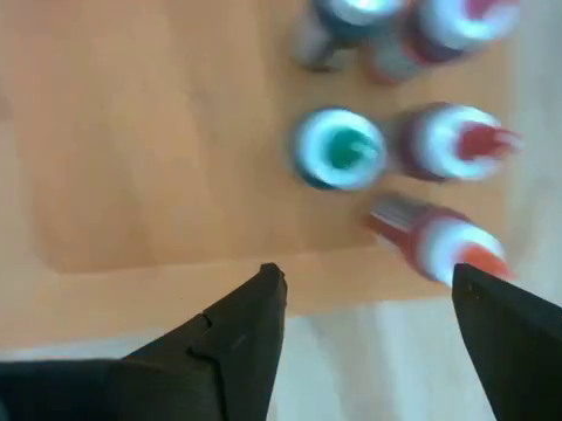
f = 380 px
Figure out whether the white cap at pixel (456, 29) lies left or right of the hand.
Answer:
right
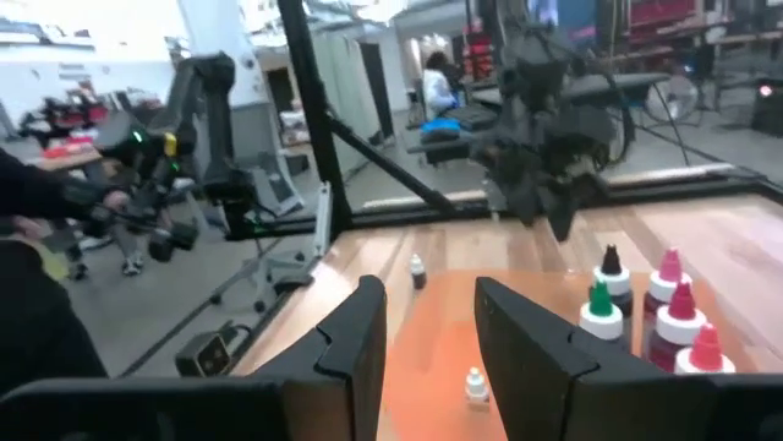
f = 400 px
Figure out whether the white cap at pixel (477, 390) lies left or right of the hand.
Answer:
right
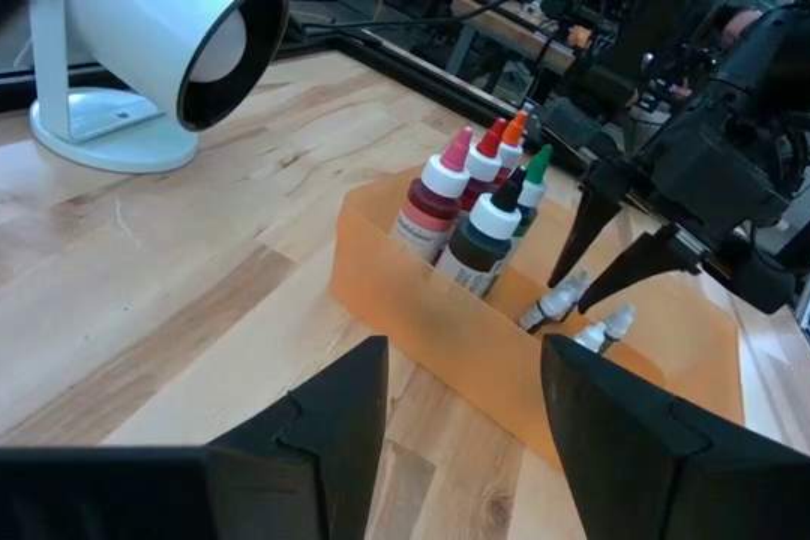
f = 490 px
Figure out whether the cap at pixel (620, 321) lies left or right of the hand.
Answer:
right
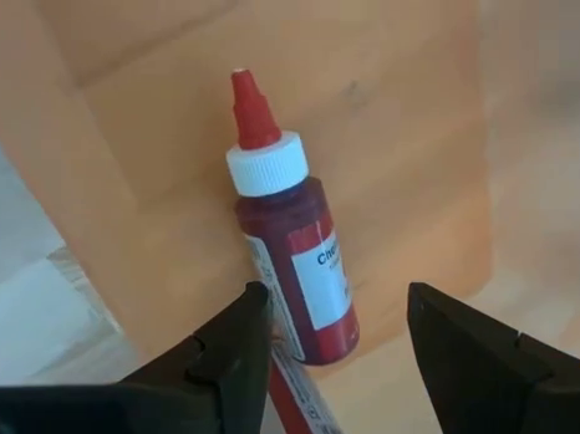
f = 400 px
Figure out whether the red-capped food coloring bottle at pixel (281, 204) lies left or right of the hand.
Answer:
left
